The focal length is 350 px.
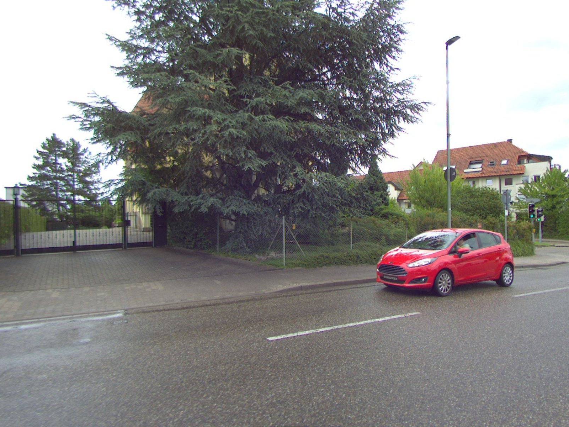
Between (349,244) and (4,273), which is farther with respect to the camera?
(349,244)

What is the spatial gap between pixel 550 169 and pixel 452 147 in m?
20.8

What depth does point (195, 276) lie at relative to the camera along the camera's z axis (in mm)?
9621

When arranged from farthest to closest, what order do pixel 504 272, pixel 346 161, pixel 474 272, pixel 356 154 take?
1. pixel 356 154
2. pixel 346 161
3. pixel 504 272
4. pixel 474 272

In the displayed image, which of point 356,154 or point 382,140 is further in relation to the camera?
point 356,154

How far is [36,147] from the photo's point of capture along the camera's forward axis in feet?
173

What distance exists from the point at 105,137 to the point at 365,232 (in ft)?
37.2

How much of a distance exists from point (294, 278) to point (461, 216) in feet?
40.0

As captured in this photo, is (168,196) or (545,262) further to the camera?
(545,262)

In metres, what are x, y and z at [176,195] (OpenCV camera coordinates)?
(-3.73, -0.60, 12.21)

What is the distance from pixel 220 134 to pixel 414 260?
620 cm

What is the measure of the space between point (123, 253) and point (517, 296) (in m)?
11.8

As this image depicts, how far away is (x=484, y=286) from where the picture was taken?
27.4 feet

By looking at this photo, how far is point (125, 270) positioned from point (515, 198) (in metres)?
54.2

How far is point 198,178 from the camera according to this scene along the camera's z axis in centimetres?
1365

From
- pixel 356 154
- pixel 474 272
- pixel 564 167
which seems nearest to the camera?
pixel 474 272

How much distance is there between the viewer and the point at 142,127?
13791mm

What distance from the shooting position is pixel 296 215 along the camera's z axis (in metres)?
12.0

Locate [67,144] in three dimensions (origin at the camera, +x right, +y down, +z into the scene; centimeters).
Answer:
(-3366, -1028, 5522)

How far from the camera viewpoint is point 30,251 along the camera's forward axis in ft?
40.3

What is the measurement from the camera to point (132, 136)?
1202 centimetres

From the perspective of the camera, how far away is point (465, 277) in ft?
26.5

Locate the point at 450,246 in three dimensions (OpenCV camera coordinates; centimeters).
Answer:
(393, 75, 822)
